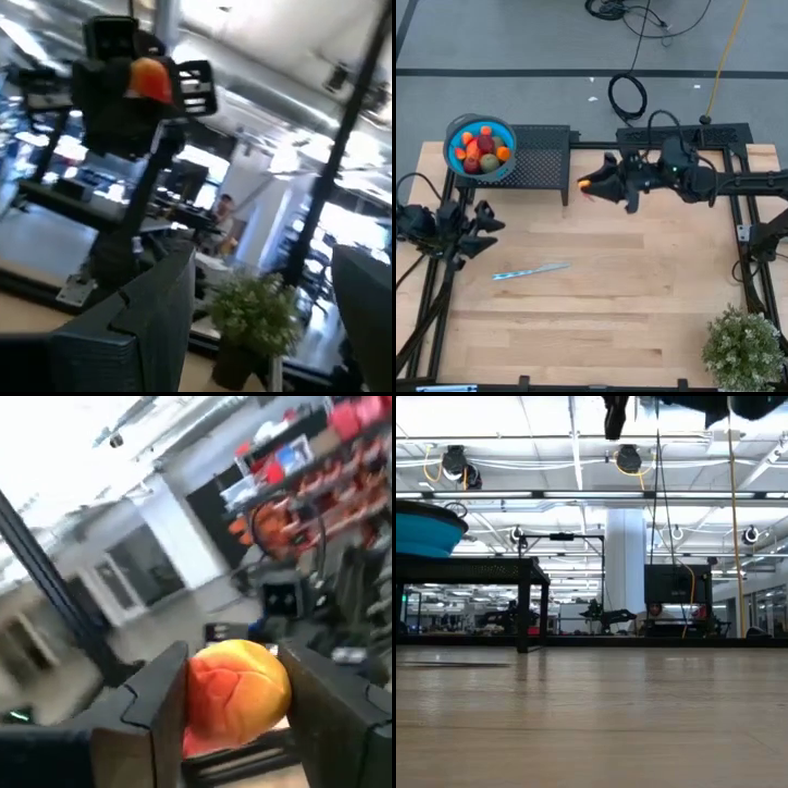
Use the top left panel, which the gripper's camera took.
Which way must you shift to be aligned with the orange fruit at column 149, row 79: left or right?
Left
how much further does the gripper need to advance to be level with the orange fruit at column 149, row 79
19.0 centimetres
